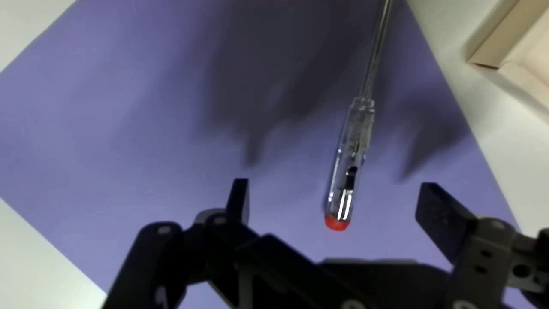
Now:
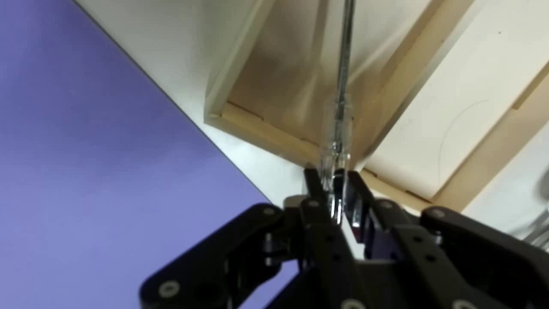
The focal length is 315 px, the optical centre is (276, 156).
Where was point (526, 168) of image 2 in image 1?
out of view
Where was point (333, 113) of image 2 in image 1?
moved
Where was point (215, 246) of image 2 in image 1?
on the gripper
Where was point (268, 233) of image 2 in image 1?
on the gripper
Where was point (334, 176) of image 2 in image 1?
moved
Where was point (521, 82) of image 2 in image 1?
out of view
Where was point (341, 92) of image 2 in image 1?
moved
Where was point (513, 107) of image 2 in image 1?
out of view
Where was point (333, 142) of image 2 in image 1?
moved
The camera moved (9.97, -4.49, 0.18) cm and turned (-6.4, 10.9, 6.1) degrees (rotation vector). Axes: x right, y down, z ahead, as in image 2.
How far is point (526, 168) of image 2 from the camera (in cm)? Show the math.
Same point in image 1: out of view, so can't triangulate
Depth by eye ~ 24.2 cm
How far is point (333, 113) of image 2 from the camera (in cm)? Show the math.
Same point in image 1: it moved, so can't triangulate
Depth by eye ~ 16.0 cm
